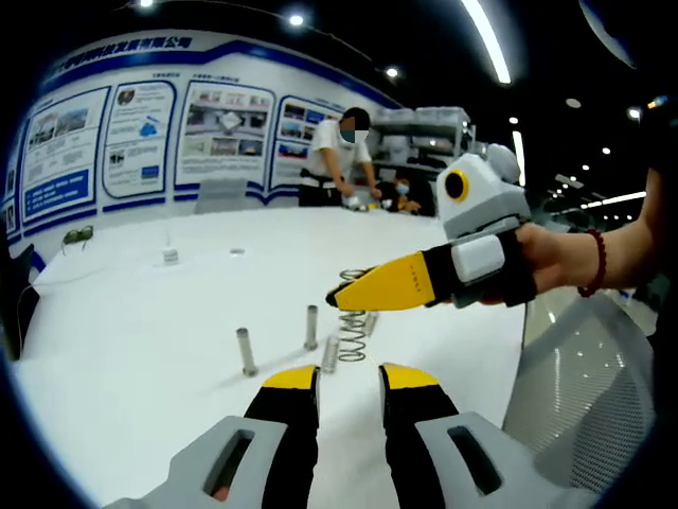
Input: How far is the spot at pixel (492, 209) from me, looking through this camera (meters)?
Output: 0.14
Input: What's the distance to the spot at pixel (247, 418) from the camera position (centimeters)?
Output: 6
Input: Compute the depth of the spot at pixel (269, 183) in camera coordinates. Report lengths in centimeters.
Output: 225
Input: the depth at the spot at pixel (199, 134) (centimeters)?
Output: 150
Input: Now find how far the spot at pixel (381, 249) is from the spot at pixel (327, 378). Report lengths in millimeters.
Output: 507
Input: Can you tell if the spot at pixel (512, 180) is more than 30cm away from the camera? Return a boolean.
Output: False
